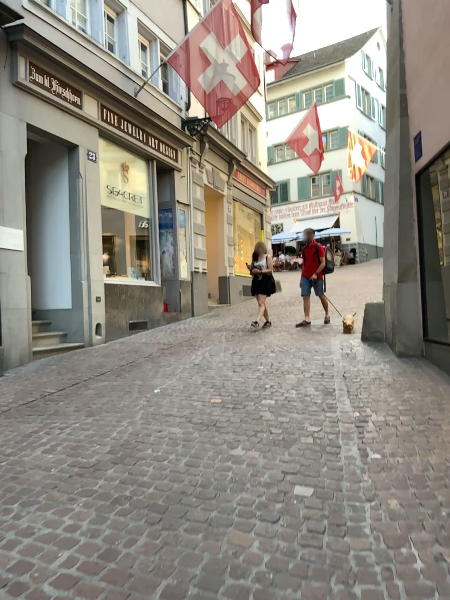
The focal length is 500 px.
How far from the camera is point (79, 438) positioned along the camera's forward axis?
3424mm

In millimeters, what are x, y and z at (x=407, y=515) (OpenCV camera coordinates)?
(863, 1043, 2361)

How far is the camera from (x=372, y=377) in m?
4.71

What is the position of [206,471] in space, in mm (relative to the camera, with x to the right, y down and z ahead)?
(-102, 1016, 2877)

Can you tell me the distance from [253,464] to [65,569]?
4.16 ft

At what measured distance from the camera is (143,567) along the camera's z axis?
2002 millimetres

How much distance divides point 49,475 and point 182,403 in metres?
1.45

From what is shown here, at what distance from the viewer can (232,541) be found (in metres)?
2.19

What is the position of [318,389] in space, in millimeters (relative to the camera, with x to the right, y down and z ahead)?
(836, 844, 4438)

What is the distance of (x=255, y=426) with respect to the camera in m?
3.57

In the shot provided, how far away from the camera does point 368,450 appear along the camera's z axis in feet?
10.2

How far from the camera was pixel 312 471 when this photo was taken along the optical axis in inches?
113

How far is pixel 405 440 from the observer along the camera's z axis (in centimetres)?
322

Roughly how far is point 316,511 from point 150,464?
1041 millimetres

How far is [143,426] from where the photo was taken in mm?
3605
